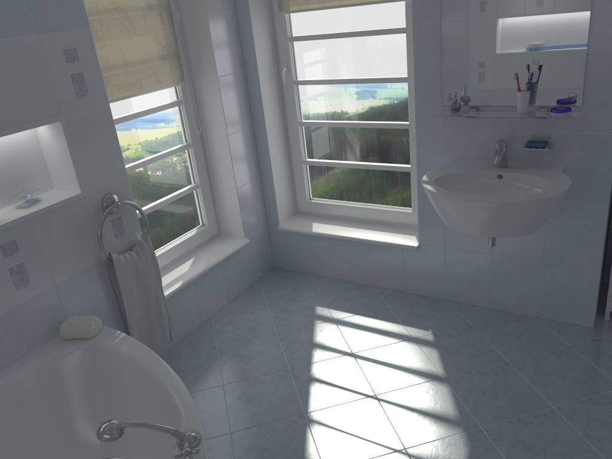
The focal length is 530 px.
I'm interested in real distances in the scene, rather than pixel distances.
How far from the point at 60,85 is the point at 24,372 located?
46.2 inches

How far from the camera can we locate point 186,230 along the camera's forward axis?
321 centimetres

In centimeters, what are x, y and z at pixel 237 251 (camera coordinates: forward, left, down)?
(333, 43, 14)

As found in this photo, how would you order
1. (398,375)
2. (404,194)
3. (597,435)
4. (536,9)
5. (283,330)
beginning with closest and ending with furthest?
1. (597,435)
2. (536,9)
3. (398,375)
4. (283,330)
5. (404,194)

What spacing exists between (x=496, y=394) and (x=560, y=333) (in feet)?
1.94

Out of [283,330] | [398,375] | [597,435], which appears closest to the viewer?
[597,435]

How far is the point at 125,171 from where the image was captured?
2521 mm

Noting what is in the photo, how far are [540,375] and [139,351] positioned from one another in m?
1.77

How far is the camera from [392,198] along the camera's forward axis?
3237 millimetres

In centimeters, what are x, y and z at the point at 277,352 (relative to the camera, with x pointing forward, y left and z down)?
(279, 15, 65)

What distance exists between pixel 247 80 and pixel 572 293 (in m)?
2.15

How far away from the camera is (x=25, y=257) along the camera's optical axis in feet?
7.06

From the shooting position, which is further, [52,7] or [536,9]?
[536,9]

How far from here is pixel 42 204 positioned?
2231 millimetres

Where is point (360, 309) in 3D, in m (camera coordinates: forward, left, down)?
(3.08, -0.32, 0.47)

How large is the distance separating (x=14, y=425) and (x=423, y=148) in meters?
2.23

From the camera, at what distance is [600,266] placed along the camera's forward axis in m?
2.55

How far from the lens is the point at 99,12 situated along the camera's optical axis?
250cm

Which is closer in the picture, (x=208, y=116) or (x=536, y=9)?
(x=536, y=9)

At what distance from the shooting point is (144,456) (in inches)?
82.1

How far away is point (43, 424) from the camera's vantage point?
83.9 inches

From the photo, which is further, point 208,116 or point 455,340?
point 208,116

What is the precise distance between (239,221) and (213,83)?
849mm
